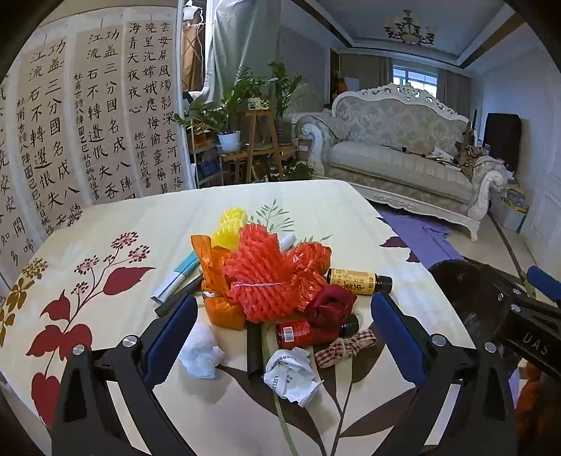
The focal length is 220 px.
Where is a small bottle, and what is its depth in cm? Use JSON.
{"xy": [357, 282], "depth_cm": 20.8}
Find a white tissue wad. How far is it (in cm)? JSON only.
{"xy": [289, 374], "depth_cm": 13.7}
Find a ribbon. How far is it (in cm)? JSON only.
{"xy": [342, 349], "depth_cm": 15.4}
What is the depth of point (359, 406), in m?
0.120
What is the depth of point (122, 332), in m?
0.164
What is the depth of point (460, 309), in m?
0.346
